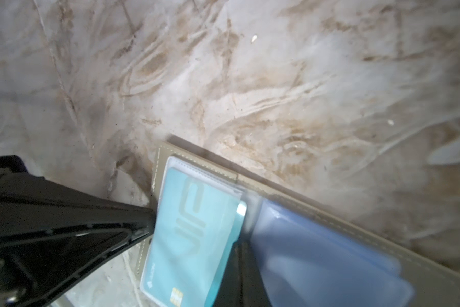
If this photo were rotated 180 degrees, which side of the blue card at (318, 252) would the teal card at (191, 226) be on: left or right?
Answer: right
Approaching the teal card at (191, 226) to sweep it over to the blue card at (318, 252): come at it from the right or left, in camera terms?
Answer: left
